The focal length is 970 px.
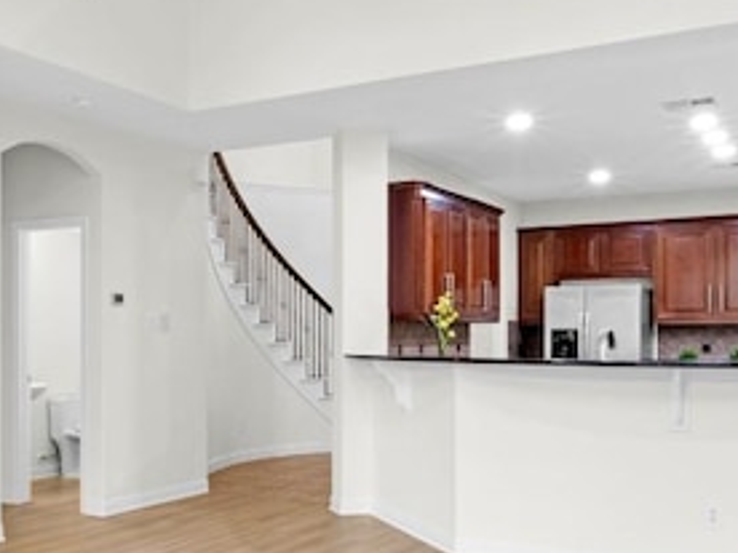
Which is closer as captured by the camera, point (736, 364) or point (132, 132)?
point (736, 364)

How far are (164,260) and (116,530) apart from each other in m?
2.05

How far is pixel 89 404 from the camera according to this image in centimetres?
631

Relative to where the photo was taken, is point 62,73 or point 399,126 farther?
point 399,126

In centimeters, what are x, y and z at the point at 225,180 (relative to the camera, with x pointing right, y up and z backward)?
(-134, 89, -898)

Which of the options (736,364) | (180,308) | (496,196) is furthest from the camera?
(496,196)

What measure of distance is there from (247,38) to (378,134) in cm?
127

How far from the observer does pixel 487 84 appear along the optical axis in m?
5.64

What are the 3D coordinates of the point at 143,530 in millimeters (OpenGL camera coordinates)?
(-1392, -1571, -5747)

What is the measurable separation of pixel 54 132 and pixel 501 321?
5002 mm

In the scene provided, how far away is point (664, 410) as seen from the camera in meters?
5.10

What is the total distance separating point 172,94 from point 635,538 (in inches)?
141

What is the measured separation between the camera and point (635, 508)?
510 centimetres

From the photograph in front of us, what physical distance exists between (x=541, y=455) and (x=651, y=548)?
70cm

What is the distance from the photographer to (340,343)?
6.61m

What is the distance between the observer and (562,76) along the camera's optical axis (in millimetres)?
5517

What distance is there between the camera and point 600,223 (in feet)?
32.4

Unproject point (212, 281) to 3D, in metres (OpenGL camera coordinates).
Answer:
(-1.45, -0.05, -8.82)

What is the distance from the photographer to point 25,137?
223 inches

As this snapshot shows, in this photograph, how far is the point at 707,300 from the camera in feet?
30.7

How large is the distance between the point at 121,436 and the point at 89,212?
1.55 meters

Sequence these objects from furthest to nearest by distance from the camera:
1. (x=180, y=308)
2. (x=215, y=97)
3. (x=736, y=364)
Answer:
(x=180, y=308) → (x=215, y=97) → (x=736, y=364)

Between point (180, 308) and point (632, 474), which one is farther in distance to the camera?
point (180, 308)
